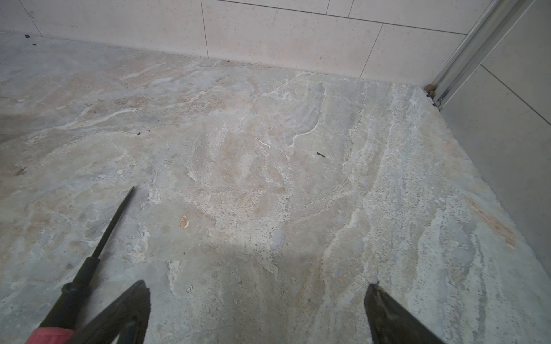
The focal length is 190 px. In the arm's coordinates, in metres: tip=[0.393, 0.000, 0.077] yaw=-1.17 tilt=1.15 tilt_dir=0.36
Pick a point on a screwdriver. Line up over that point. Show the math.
Screwdriver: pixel (54, 331)
Where the gripper would land: (259, 310)
Offset right in the image ≈ -0.125 m
Offset up in the image ≈ -0.012 m
Image right, in the arm's axes = (cos(yaw), sin(yaw)) = (cos(-1.17), sin(-1.17)) = (0.390, -0.921)
Image up, in the arm's axes = (-sin(yaw), cos(yaw)) = (0.921, 0.390)
Move = offset right × image right + offset up × image up = -0.125 × (0.390, -0.921) + (-0.012) × (0.921, 0.390) = (-0.060, 0.110) m
Target = tip + move = (0.393, 0.000) + (-0.060, 0.110) = (0.333, 0.110) m
Distance to move = √((-0.060)² + 0.110²) = 0.125 m
Lined up to begin with (within 0.02 m)? 0.125 ≥ 0.02, so no
